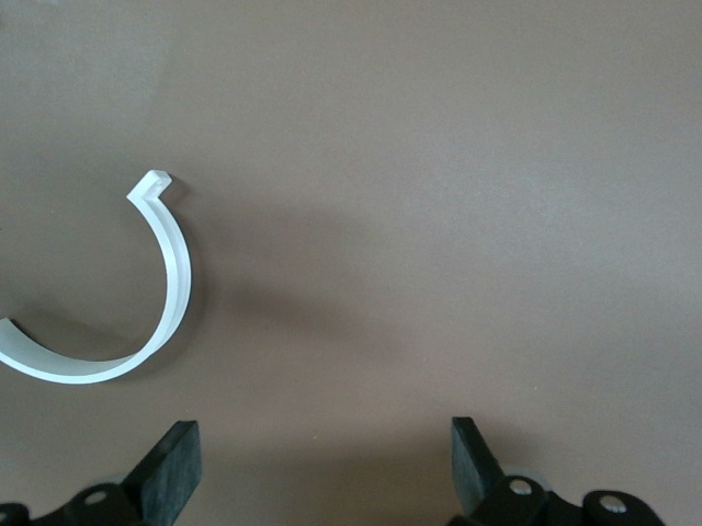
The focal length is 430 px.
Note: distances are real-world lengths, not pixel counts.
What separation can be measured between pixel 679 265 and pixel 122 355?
423mm

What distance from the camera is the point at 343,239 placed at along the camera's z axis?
0.308m

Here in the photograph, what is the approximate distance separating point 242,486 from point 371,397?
0.423ft

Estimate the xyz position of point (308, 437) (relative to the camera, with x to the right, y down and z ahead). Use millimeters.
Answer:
(-36, 134, 333)

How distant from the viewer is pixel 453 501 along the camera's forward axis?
342mm

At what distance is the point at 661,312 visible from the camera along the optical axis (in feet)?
1.037

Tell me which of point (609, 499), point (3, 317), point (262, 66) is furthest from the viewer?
point (3, 317)

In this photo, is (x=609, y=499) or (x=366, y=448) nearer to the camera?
(x=609, y=499)

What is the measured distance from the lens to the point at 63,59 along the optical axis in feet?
0.944

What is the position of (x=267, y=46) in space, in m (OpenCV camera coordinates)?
(-0.059, -0.150, 0.286)

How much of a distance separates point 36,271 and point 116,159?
10.5 centimetres

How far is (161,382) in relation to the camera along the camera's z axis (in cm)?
32.6

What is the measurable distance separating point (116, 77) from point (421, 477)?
373mm

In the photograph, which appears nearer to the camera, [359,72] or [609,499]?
[609,499]

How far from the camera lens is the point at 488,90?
291 millimetres

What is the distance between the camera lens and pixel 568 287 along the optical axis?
313 mm

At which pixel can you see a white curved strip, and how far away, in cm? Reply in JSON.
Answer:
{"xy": [179, 283], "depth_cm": 29.5}

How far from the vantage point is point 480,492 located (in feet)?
0.371
